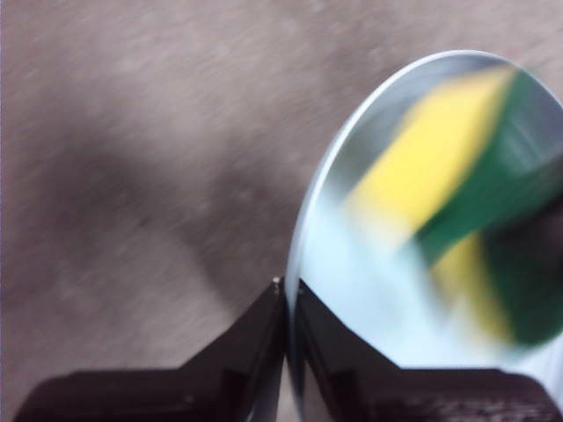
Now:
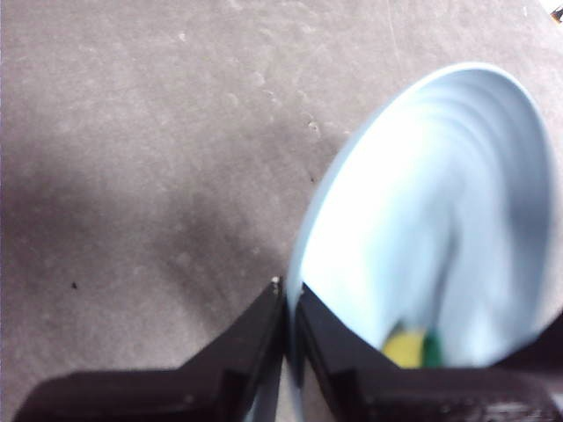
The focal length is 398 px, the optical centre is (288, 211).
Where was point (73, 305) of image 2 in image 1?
[143, 239]
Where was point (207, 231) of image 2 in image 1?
[265, 168]
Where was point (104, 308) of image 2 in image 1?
[171, 242]
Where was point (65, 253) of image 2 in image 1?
[132, 190]
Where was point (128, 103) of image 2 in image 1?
[182, 37]
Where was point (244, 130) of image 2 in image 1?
[301, 61]
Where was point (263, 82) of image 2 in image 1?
[320, 7]
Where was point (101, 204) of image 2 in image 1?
[162, 142]
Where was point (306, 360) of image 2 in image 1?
on the gripper
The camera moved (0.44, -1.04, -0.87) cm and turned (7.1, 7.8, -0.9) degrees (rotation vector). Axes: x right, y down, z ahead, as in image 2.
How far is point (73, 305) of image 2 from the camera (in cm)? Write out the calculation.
In image 1: (143, 239)
Lens distortion: small
Without the rotation = (143, 239) rotated by (-7.1, -7.8, 0.9) degrees = (74, 290)
Shift in y = 290 - 305 = -15 px
Pixels from centre = 290 - 211 = 79 px
Depth = (focal length * move down - pixels from centre * move ahead) / shift = (398 * (-1.04) - 79 * (-0.87)) / (-15) = (-413.92 - (-68.73)) / (-15) = -345.19 / (-15) = 23.0 cm
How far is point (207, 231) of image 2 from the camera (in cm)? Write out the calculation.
In image 1: (265, 168)
Lens distortion: small
Without the rotation = (265, 168) rotated by (-7.1, -7.8, 0.9) degrees = (210, 216)
Shift in y = 216 - 231 = -15 px
Pixels from centre = 216 - 211 = 5 px
Depth = (focal length * move down - pixels from centre * move ahead) / shift = (398 * (-1.04) - 5 * (-0.87)) / (-15) = (-413.92 - (-4.35)) / (-15) = -409.57 / (-15) = 27.3 cm
